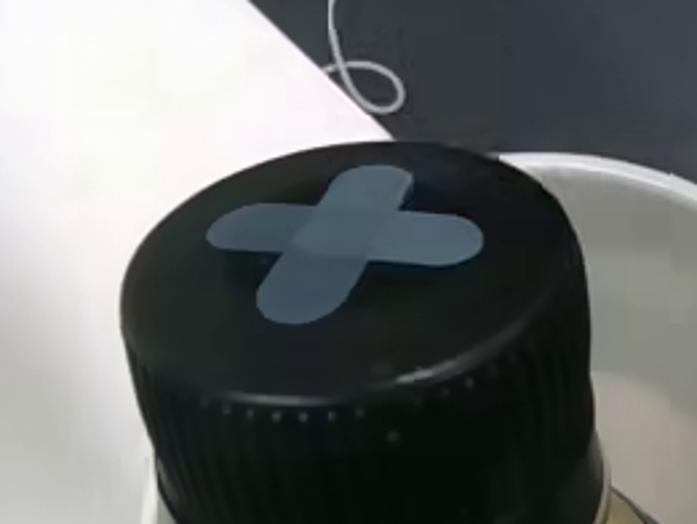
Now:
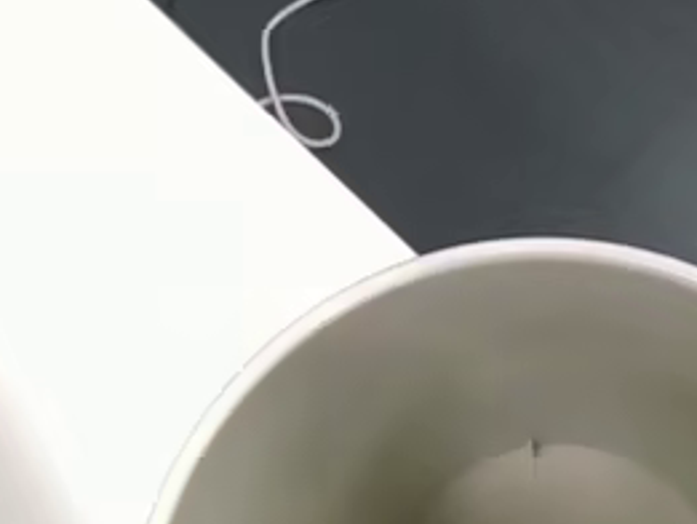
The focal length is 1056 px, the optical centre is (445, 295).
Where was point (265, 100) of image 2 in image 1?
[330, 67]
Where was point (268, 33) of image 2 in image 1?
[333, 1]
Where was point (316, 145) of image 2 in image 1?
[379, 111]
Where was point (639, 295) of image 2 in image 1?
[636, 200]
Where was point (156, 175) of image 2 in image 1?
[208, 120]
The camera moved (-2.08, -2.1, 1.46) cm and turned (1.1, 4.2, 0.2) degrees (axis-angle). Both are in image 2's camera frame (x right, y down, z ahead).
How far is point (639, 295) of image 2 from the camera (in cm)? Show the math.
Match in image 1: (636, 200)
Lens distortion: small
Corrected for the turn = (636, 200) rotated by (-1.1, -4.2, -0.2) degrees = (556, 221)
Parallax in x = 556 - 639 = -83 px
Pixels from centre = 556 - 445 = 111 px
Depth = (focal length * move right - pixels from centre * move ahead) / parallax = (1056 * (-2.08) - 111 * 1.46) / (-83) = (-2196.48 - 162.06) / (-83) = -2358.54 / (-83) = 28.4 cm
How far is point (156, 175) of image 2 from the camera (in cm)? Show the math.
Match in image 1: (208, 120)
Lens distortion: small
Corrected for the turn = (208, 120) rotated by (-1.1, -4.2, -0.2) degrees = (125, 139)
Parallax in y = 139 - 175 = -36 px
Pixels from centre = 139 - 295 = -156 px
Depth = (focal length * move down - pixels from centre * move ahead) / parallax = (1056 * (-2.1) - (-156) * 1.46) / (-36) = (-2217.6 - (-227.76)) / (-36) = -1989.84 / (-36) = 55.3 cm
